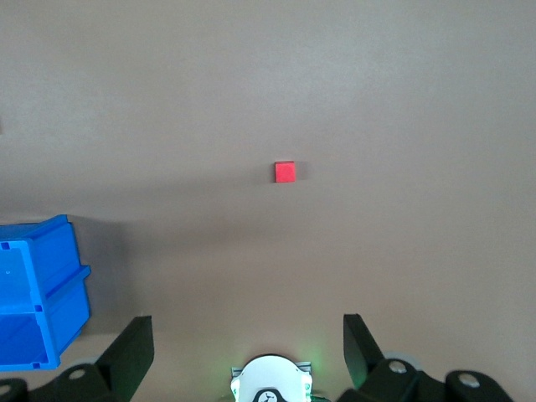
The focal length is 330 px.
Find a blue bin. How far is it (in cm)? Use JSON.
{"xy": [43, 297], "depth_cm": 55.6}
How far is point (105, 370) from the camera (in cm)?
11.2
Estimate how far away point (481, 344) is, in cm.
72.4
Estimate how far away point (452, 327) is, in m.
0.715
